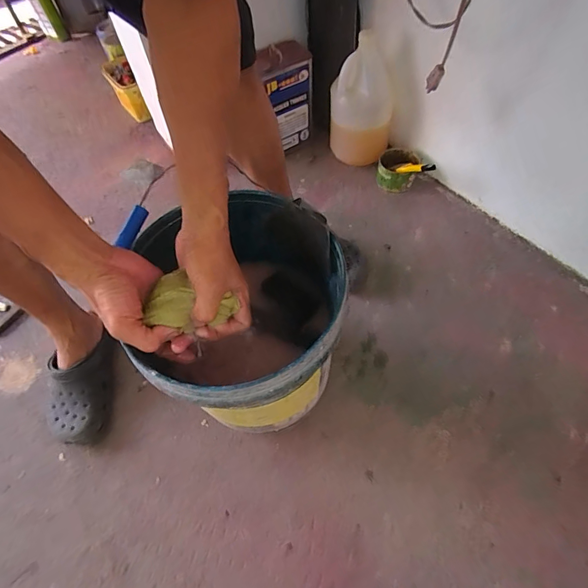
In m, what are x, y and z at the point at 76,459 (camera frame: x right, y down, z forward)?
(-0.393, 0.300, 0.689)

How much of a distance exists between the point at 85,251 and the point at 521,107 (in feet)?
2.81

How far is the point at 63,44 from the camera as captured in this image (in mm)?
1645

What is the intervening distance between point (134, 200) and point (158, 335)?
32.04 inches

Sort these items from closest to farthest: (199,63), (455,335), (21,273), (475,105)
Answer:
(199,63), (21,273), (455,335), (475,105)

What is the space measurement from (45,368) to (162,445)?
321 mm

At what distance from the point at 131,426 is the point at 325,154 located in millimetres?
862

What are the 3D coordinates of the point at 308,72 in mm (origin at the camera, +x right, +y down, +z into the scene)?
(38, -568, 975)

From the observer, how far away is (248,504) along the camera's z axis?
25.07 inches

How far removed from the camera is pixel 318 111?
1.09 meters

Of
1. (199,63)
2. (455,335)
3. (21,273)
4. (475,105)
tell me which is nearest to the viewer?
(199,63)

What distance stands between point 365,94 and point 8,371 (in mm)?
1021

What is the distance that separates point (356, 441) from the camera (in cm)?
67.4

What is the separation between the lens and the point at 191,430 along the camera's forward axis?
2.306ft

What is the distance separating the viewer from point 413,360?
0.76 metres

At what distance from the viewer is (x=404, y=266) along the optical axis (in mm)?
879

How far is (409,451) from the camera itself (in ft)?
2.17

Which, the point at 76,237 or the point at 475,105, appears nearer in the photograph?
the point at 76,237

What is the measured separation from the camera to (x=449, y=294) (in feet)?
2.72

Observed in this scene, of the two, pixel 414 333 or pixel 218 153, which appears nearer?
pixel 218 153

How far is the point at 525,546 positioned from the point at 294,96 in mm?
1083

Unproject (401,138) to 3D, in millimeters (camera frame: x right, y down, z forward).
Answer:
(293, -423, 1034)

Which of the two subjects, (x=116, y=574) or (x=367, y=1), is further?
(x=367, y=1)
